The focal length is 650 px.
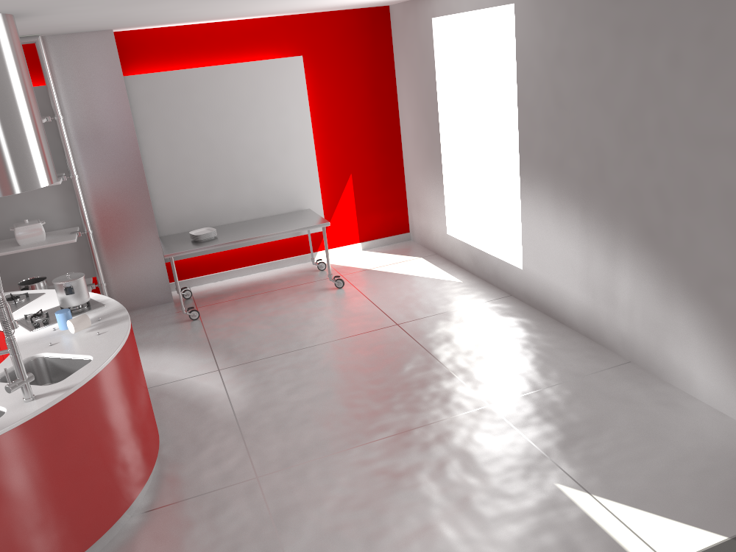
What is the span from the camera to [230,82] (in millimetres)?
6296

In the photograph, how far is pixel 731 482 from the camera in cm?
323

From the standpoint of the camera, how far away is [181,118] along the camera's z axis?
623 centimetres

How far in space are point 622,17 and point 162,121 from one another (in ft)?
13.6

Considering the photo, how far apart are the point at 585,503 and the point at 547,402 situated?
952mm

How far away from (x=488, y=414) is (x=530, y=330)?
1.25m

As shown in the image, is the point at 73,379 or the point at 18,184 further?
the point at 18,184

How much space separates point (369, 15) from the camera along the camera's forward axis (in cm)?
688

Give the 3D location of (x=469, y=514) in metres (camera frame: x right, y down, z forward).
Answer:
(0.50, 1.18, 3.22)

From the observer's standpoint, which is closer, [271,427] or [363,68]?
[271,427]

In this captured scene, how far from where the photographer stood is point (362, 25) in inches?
271

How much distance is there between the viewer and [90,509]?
10.3 ft

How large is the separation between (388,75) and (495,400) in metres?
4.24

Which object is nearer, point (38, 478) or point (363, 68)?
point (38, 478)

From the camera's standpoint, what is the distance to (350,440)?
3938 mm

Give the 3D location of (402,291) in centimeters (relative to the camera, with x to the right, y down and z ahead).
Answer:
(33, 14, 620)

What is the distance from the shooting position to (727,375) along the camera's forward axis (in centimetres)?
370

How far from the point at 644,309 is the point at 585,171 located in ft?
3.34

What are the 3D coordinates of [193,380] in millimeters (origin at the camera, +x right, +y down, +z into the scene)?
(-1312, 785, 4924)

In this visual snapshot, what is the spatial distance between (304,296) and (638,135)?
3472 mm

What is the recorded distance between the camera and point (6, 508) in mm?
2792

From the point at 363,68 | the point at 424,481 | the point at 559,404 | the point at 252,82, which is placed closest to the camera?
the point at 424,481

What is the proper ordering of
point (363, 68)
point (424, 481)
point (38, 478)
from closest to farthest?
1. point (38, 478)
2. point (424, 481)
3. point (363, 68)
